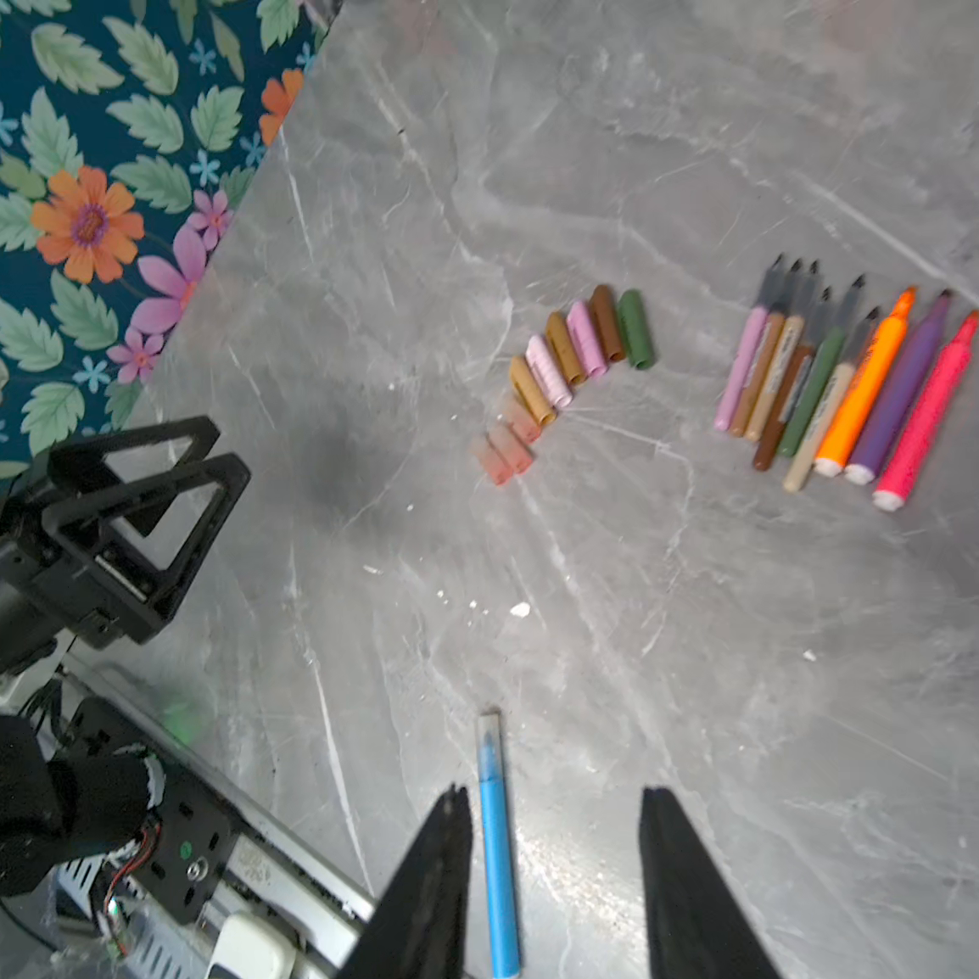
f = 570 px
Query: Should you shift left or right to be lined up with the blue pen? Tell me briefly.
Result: That's left.
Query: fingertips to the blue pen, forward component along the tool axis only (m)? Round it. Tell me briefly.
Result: 0.17 m ahead.
